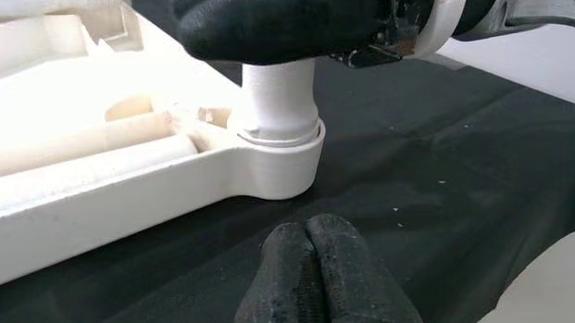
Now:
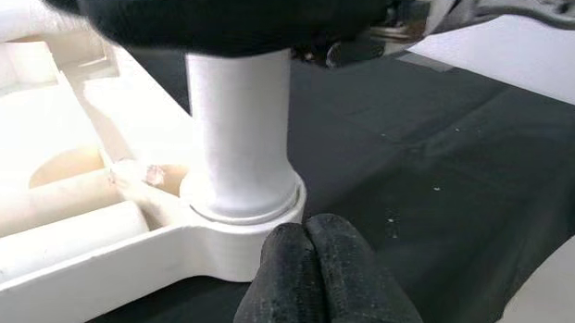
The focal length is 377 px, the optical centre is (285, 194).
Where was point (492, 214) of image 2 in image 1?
[494, 206]
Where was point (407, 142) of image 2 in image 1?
[416, 135]
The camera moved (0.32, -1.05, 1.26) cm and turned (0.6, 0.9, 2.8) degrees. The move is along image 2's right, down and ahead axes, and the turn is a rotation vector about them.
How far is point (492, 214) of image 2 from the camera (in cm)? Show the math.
In image 1: (494, 206)
Lens distortion: small
Without the rotation = (494, 206) rotated by (-0.6, -0.9, -2.8) degrees = (487, 200)
Parallax in y = 200 - 214 = -14 px
Pixels from centre = 200 - 194 = 6 px
Depth = (focal length · move down - pixels from centre · move ahead) / parallax = (377 · (-1.05) - 6 · 1.26) / (-14) = (-395.85 - 7.56) / (-14) = -403.41 / (-14) = 28.8 cm
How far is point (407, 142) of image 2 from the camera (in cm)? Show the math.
In image 1: (416, 135)
Lens distortion: small
Without the rotation = (416, 135) rotated by (-0.6, -0.9, -2.8) degrees = (406, 133)
Parallax in y = 133 - 142 = -9 px, too small to triangulate
Depth ≈ 36.5 cm
